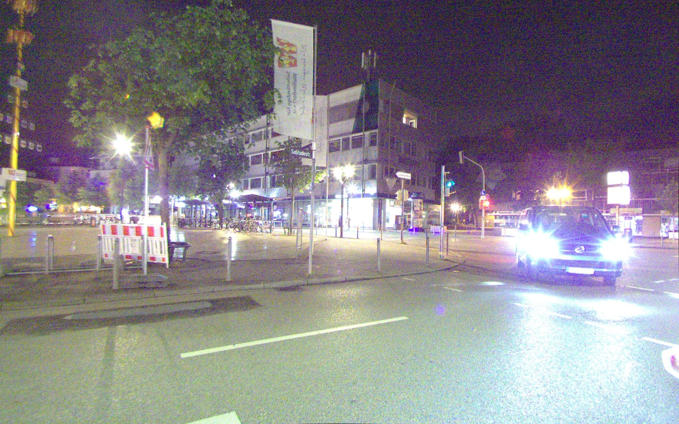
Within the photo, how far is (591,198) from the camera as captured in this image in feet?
134

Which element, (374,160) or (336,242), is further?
(374,160)

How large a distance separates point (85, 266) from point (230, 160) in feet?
76.1

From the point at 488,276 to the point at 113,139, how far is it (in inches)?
408

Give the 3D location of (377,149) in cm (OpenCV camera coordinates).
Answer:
(386, -686, 3812)

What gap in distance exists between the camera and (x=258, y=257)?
11.0 m

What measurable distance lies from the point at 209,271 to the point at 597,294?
27.1 feet

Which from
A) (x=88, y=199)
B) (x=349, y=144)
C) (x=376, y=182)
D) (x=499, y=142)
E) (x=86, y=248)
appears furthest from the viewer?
(x=499, y=142)

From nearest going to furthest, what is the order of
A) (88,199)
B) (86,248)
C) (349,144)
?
(86,248)
(349,144)
(88,199)

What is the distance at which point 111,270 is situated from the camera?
25.7 ft

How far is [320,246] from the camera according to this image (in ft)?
48.1

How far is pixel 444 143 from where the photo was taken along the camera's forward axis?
71.7 meters

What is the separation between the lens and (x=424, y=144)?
46161 millimetres

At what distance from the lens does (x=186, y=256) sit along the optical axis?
1036 cm

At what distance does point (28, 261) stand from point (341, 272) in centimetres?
796

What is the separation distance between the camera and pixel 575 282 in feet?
26.9

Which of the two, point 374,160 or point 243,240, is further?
point 374,160

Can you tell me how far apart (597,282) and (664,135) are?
176ft

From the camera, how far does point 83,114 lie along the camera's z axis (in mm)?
8053

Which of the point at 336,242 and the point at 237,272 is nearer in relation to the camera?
the point at 237,272

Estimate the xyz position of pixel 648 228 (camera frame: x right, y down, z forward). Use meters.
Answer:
(37.62, 1.57, 42.69)

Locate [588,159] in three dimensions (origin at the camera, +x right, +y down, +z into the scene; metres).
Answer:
(32.75, -6.97, 46.30)

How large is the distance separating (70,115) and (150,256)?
11.4 feet
